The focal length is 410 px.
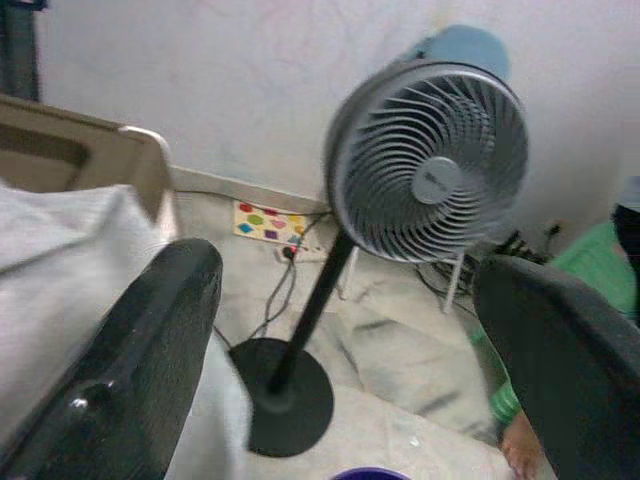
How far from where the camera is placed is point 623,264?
3.149 ft

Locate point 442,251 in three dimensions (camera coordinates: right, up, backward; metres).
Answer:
(0.161, -0.013, -0.553)

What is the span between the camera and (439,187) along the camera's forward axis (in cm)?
49.8

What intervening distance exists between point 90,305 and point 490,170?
1.590 feet

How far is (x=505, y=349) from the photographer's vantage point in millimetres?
90

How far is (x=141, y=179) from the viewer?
9.49 inches

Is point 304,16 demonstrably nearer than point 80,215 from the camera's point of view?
No

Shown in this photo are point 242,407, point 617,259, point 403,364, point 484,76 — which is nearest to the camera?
point 242,407

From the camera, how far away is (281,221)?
1443mm

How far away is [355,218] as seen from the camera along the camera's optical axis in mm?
514

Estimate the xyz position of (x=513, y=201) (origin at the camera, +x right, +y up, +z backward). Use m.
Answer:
(0.250, 0.053, -0.535)

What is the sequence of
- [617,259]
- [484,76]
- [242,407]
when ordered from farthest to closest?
[617,259]
[484,76]
[242,407]

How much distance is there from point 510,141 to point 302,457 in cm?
73.7

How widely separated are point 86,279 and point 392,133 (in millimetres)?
384

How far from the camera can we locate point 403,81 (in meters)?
0.434

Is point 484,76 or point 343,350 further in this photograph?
point 343,350

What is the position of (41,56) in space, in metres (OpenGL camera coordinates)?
(-0.750, 0.494, -1.079)

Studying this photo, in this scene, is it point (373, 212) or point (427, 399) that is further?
point (427, 399)

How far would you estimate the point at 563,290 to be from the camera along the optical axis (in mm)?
75

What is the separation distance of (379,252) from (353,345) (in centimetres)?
65.5

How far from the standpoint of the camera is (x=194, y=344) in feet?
0.268

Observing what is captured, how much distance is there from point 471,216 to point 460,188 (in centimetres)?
4.8

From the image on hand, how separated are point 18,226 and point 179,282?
0.107 m
